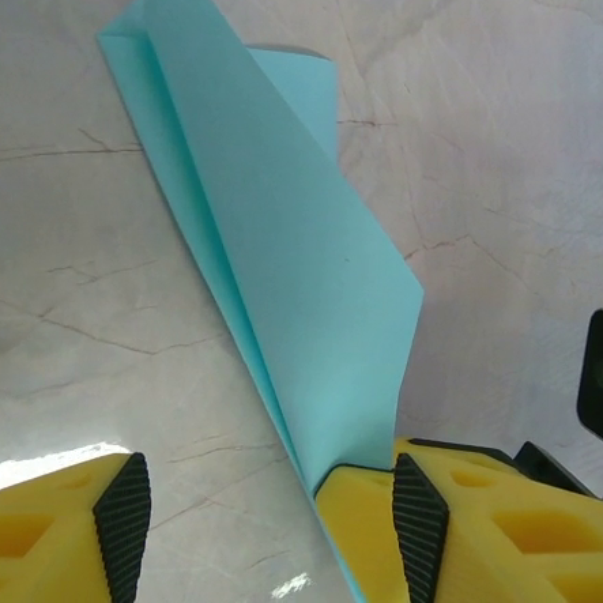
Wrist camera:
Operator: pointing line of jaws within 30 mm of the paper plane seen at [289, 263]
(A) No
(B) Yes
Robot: (B)
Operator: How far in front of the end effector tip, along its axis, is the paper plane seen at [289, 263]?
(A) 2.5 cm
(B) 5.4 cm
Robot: (B)
